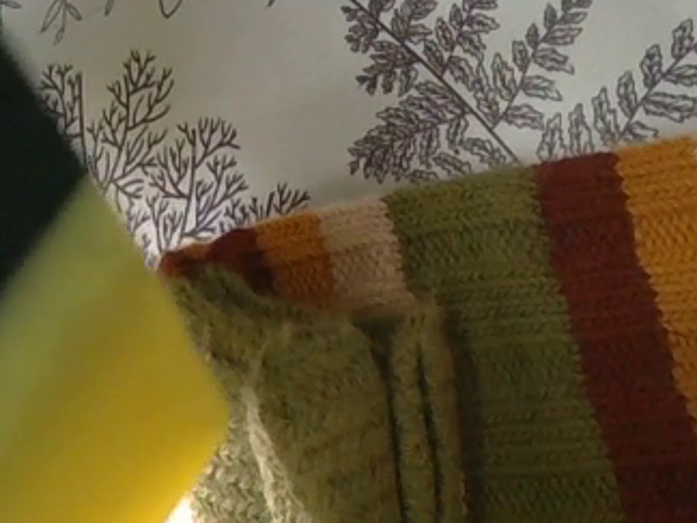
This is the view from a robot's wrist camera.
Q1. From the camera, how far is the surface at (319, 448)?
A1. roughly 8cm

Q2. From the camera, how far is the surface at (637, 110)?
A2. roughly 10cm

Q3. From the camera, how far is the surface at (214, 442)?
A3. roughly 7cm

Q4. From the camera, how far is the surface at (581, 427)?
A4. roughly 9cm

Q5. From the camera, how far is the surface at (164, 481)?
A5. roughly 6cm

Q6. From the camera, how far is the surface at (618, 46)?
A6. roughly 10cm

